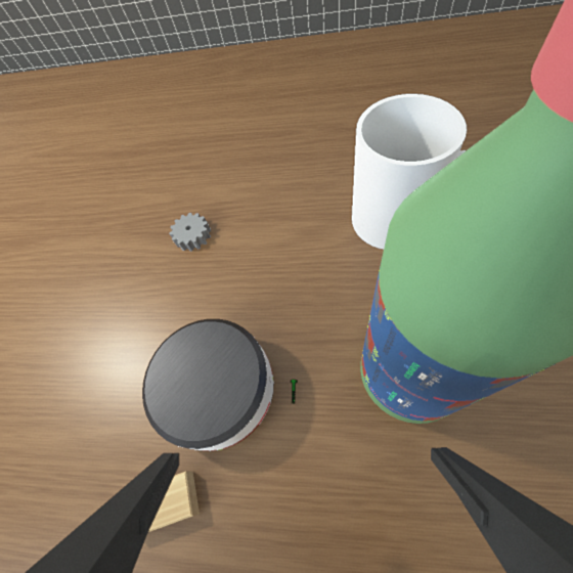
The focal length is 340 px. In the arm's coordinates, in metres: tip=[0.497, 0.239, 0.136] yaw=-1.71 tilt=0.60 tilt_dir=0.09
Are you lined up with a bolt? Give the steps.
Bolt: at (294, 390)
Spot straight below the gripper: (317, 459)
Error right in the picture ~ -0.013 m
Error up in the picture ~ 0.045 m
Picture right, in the arm's axes = (cos(yaw), sin(yaw)) = (cos(-1.71), sin(-1.71)) = (-0.139, -0.990)
Picture up, in the arm's axes = (-sin(yaw), cos(yaw)) = (0.990, -0.139)
Move = error right * picture right + error up * picture up = -0.013 * (-0.139, -0.990) + 0.045 * (0.990, -0.139) = (0.046, 0.007) m
Goal = tip + move = (0.497, 0.239) + (0.046, 0.007) = (0.543, 0.246) m
Length of the move = sqrt(0.046**2 + 0.007**2) = 0.047 m
Lined up (within 0.02 m)? 0.047 >= 0.02, so no
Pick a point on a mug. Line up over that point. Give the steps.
Mug: at (403, 140)
Spot straight below the gripper: (317, 459)
Error right in the picture ~ 0.085 m
Error up in the picture ~ 0.220 m
Picture right, in the arm's axes = (cos(yaw), sin(yaw)) = (cos(-1.71), sin(-1.71)) = (-0.139, -0.990)
Picture up, in the arm's axes = (-sin(yaw), cos(yaw)) = (0.990, -0.139)
Move = error right * picture right + error up * picture up = 0.085 * (-0.139, -0.990) + 0.220 * (0.990, -0.139) = (0.206, -0.115) m
Goal = tip + move = (0.497, 0.239) + (0.206, -0.115) = (0.703, 0.124) m
Length of the move = sqrt(0.206**2 + (-0.115)**2) = 0.236 m
Already lined up (within 0.02 m)? 0.236 >= 0.02, so no
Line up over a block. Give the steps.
Block: at (177, 501)
Spot straight below the gripper: (317, 459)
Error right in the picture ~ -0.087 m
Error up in the picture ~ -0.020 m
Picture right, in the arm's axes = (cos(yaw), sin(yaw)) = (cos(-1.71), sin(-1.71)) = (-0.139, -0.990)
Picture up, in the arm's axes = (-sin(yaw), cos(yaw)) = (0.990, -0.139)
Move = error right * picture right + error up * picture up = -0.087 * (-0.139, -0.990) + (-0.020) * (0.990, -0.139) = (-0.008, 0.089) m
Goal = tip + move = (0.497, 0.239) + (-0.008, 0.089) = (0.489, 0.328) m
Length of the move = sqrt((-0.008)**2 + 0.089**2) = 0.089 m
Already lined up (within 0.02 m)? 0.089 >= 0.02, so no
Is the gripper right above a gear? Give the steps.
Gear: at (190, 231)
Spot straight below the gripper: (317, 459)
Error right in the picture ~ -0.102 m
Error up in the picture ~ 0.189 m
Picture right, in the arm's axes = (cos(yaw), sin(yaw)) = (cos(-1.71), sin(-1.71)) = (-0.139, -0.990)
Picture up, in the arm's axes = (-sin(yaw), cos(yaw)) = (0.990, -0.139)
Move = error right * picture right + error up * picture up = -0.102 * (-0.139, -0.990) + 0.189 * (0.990, -0.139) = (0.201, 0.075) m
Goal = tip + move = (0.497, 0.239) + (0.201, 0.075) = (0.698, 0.314) m
Length of the move = sqrt(0.201**2 + 0.075**2) = 0.215 m
Lined up (within 0.02 m)? 0.215 >= 0.02, so no
